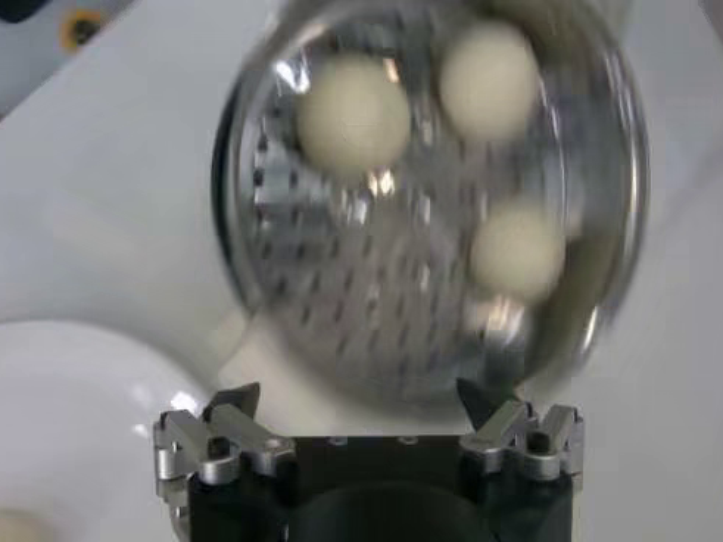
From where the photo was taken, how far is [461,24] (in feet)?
1.18

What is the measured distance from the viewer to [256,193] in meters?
0.32

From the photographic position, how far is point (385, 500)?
131 mm

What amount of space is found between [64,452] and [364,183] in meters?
0.35

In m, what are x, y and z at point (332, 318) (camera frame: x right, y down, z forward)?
(-0.022, 0.034, 0.348)

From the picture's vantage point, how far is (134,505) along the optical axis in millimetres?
434

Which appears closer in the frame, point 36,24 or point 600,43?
point 600,43

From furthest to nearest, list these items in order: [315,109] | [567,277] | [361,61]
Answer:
[567,277], [361,61], [315,109]

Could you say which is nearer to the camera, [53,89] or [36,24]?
[53,89]

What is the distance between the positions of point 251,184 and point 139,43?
0.711ft

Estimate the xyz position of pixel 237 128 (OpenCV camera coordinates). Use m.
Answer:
(-0.077, -0.088, 0.297)

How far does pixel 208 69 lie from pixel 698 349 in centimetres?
62.3

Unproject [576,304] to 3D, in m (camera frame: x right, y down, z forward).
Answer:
(0.161, 0.025, 0.370)

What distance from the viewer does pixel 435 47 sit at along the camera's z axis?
14.24 inches

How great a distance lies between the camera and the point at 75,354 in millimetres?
400

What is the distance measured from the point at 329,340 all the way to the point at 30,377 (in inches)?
10.38

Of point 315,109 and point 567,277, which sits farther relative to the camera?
point 567,277

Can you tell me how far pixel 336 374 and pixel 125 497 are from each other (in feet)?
0.89

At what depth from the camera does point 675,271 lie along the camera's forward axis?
2.020ft

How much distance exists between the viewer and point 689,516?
617 mm

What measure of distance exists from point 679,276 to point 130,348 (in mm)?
627

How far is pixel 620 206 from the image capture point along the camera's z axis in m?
0.37

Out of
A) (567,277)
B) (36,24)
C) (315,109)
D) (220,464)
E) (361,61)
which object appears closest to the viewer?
(220,464)
